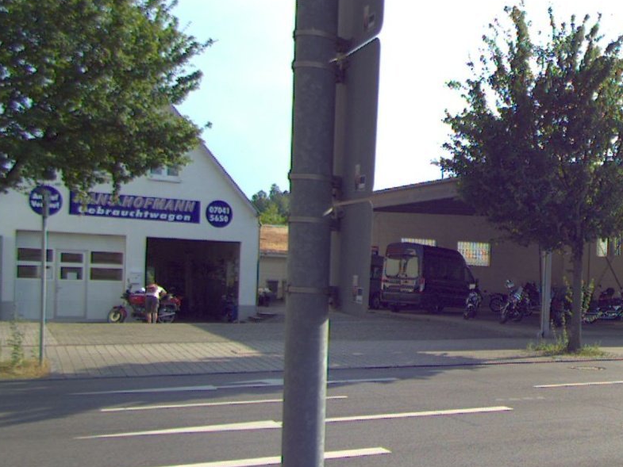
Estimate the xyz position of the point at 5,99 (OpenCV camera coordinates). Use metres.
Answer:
(-5.41, -2.31, 16.03)

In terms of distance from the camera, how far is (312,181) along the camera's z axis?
2.47m

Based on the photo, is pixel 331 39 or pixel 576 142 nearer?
pixel 331 39

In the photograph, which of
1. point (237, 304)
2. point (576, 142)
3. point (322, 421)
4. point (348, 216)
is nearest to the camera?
point (348, 216)

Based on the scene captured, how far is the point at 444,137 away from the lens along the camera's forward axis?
16710 mm

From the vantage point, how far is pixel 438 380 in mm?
12060

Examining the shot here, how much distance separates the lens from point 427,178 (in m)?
27.4

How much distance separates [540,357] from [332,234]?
14.2 m

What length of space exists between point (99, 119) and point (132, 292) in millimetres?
13290

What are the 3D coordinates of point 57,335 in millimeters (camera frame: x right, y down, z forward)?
(-5321, 2161, 18339)

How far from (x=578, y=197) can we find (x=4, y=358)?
11.8 metres

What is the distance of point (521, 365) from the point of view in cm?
1402

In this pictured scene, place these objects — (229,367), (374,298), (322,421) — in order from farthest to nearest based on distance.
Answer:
(374,298)
(229,367)
(322,421)

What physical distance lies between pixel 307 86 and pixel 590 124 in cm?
1553

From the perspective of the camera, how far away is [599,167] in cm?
1717

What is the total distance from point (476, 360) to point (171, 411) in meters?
7.54

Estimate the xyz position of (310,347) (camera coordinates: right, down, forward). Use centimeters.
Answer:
(0, 34, 248)

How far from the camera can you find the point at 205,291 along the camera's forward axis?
34142 millimetres

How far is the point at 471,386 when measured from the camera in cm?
1133

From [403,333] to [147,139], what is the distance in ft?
28.8

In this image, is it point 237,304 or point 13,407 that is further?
point 237,304

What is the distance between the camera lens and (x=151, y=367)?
13.8 m
